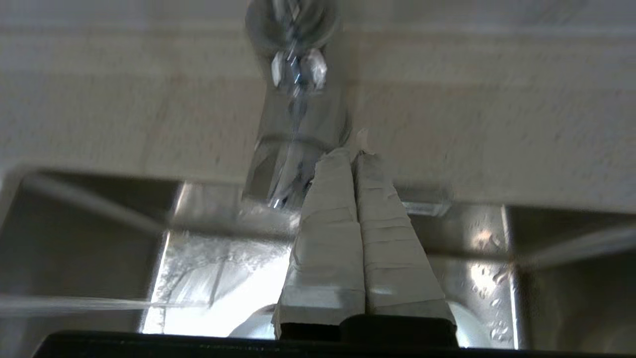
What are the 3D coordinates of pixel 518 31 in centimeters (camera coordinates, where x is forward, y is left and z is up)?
(25.5, -16.1, 12.0)

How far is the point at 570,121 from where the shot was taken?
0.748ft

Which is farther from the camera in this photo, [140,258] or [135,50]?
[140,258]

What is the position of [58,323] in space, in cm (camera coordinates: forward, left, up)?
(32.1, 26.3, -14.4)

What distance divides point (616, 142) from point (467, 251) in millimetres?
195

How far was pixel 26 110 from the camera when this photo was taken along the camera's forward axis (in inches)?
11.33

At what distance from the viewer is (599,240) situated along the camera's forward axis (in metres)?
0.260

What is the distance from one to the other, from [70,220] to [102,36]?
0.609ft

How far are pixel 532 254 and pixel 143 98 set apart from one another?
1.386ft

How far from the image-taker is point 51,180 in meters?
0.284

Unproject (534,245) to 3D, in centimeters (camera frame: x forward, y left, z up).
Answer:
(32.1, -21.8, -6.6)

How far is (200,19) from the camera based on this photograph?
0.290 m

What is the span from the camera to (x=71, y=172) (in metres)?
0.270

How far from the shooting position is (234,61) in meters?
0.282

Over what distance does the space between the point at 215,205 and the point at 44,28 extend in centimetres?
24.6

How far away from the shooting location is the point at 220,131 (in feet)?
0.858

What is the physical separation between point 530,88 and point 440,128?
0.246 feet

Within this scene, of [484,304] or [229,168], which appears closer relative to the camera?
[229,168]

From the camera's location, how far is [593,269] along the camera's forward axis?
0.915ft

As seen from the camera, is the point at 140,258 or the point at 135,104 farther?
the point at 140,258

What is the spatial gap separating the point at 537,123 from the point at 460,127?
0.054 metres
